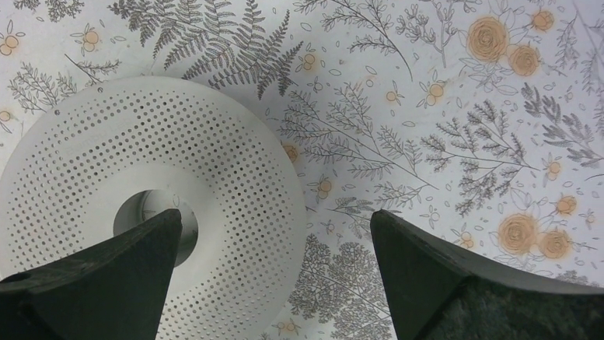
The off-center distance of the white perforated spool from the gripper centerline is 84 mm to the left.
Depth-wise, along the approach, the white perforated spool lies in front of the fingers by 76 mm.
